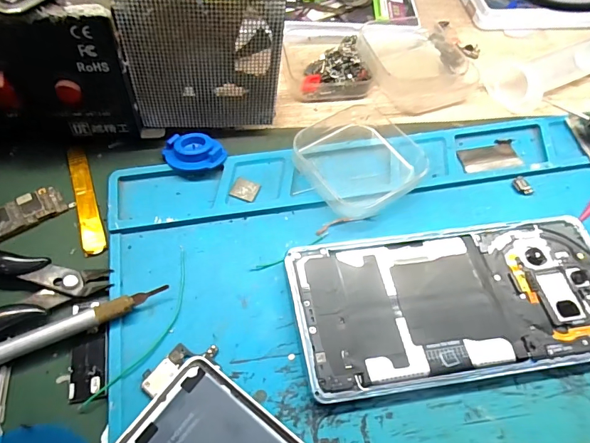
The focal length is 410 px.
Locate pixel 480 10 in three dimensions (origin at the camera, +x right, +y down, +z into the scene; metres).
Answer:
(0.148, -0.170, 0.343)

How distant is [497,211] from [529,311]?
6.3 centimetres

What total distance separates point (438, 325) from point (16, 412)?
189 millimetres

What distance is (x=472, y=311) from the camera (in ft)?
0.658

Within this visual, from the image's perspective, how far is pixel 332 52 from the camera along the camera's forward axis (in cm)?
28.7

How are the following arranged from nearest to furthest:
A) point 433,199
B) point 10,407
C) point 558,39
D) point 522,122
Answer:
1. point 10,407
2. point 433,199
3. point 522,122
4. point 558,39

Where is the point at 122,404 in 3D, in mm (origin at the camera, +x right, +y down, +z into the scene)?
(-74, 77, 170)

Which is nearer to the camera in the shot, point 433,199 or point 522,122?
point 433,199

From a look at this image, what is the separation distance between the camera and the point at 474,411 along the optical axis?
18.6 cm

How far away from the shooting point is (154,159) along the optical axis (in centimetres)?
24.2

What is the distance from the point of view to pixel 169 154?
23.5 centimetres

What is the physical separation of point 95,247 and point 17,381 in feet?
0.226

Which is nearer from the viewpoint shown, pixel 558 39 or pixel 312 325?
pixel 312 325

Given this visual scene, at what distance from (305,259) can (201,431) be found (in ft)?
0.294

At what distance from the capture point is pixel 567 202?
251 mm

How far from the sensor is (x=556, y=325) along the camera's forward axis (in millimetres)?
203

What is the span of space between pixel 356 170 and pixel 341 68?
0.083m

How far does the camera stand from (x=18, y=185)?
219 mm

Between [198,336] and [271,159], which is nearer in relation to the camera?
[198,336]

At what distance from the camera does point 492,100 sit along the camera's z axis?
0.301 metres

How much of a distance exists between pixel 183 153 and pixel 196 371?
12.0 cm

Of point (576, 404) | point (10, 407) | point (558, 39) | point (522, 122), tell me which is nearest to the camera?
point (10, 407)

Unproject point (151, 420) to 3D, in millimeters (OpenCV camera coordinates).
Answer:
(-59, 81, 164)
